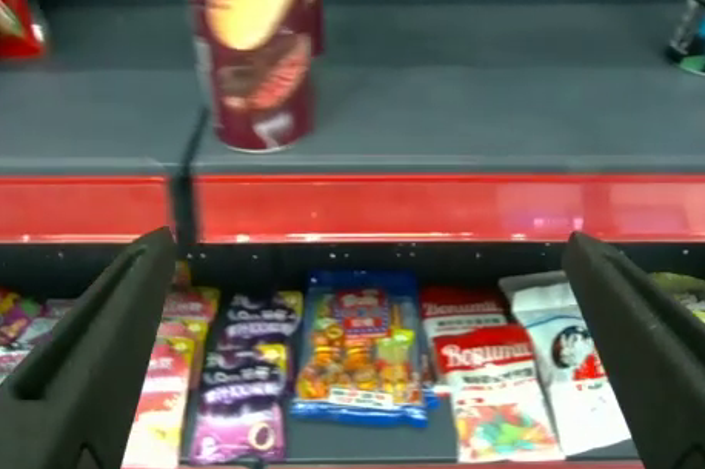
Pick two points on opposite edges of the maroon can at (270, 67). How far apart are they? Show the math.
True size ≈ 6.4 cm
Edges: (197, 69), (310, 66)
Size in pixels = √((310 − 197)² + (69 − 66)²) = 113 px
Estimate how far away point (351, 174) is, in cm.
29.1
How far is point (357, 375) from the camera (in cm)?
63.1
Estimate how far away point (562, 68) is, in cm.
39.3
